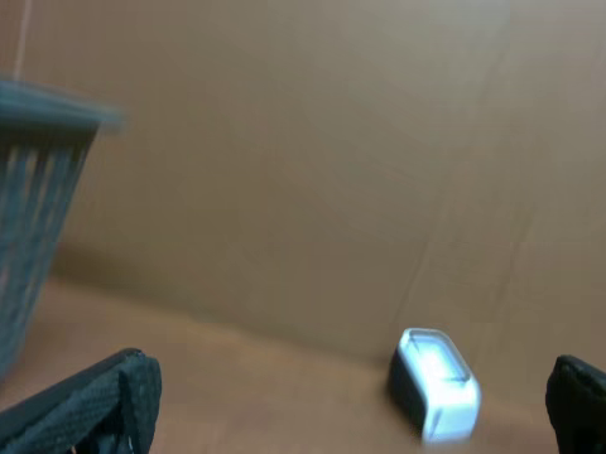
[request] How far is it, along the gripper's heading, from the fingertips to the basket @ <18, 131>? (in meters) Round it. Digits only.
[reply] 0.18
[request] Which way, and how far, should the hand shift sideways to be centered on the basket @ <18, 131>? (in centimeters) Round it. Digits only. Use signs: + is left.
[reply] +21
